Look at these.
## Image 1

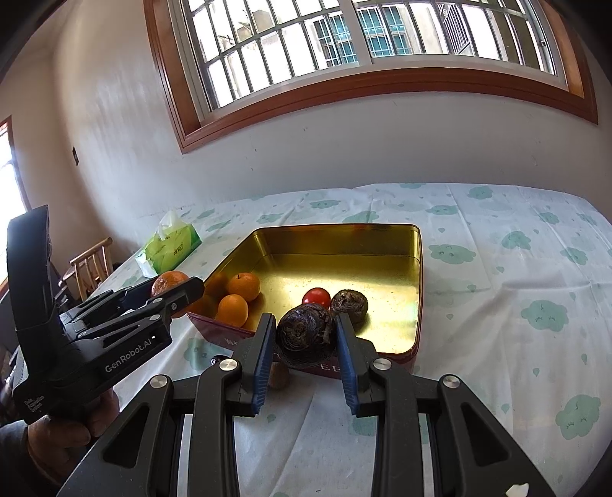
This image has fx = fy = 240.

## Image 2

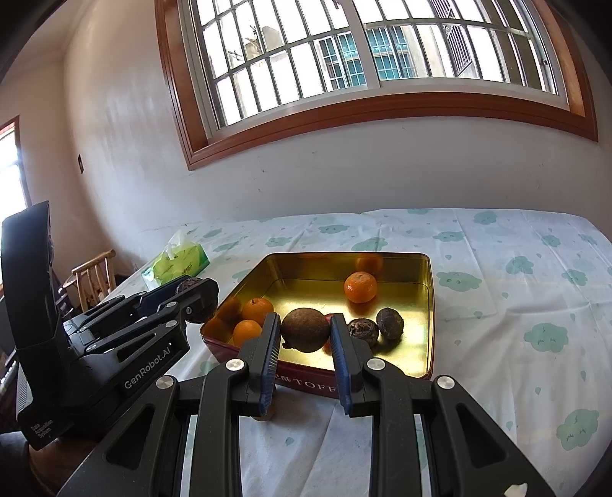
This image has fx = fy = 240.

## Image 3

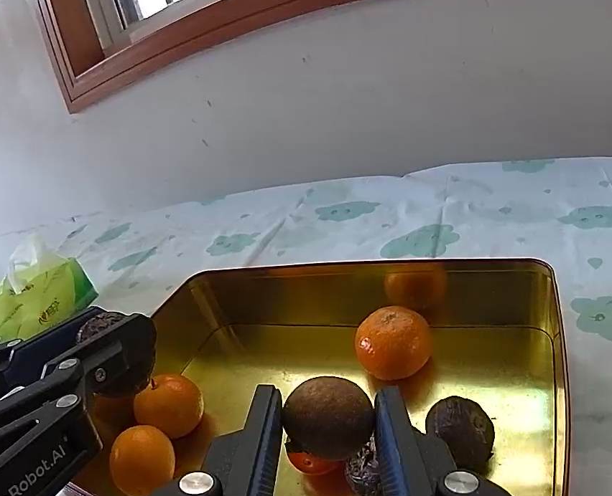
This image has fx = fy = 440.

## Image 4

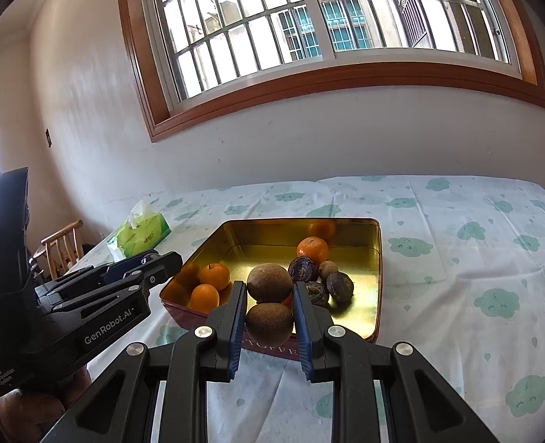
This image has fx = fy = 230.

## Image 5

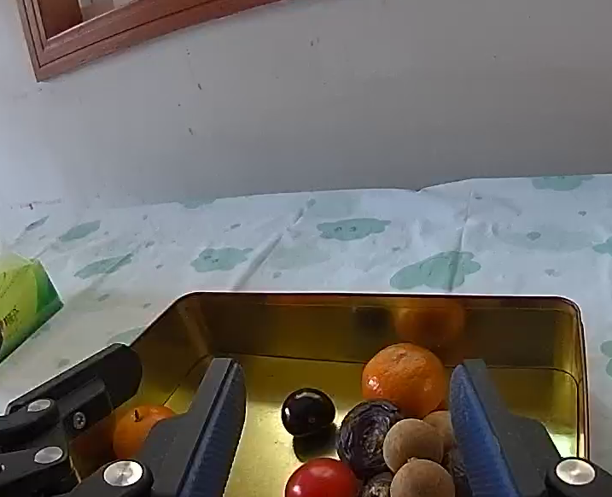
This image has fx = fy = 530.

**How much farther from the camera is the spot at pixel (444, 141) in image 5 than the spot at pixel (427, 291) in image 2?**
350 mm

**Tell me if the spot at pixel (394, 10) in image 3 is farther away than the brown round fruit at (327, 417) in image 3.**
yep

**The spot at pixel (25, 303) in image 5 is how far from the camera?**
425 mm

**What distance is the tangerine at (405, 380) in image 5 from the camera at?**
241 mm

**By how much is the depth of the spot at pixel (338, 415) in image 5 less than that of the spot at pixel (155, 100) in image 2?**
464 mm

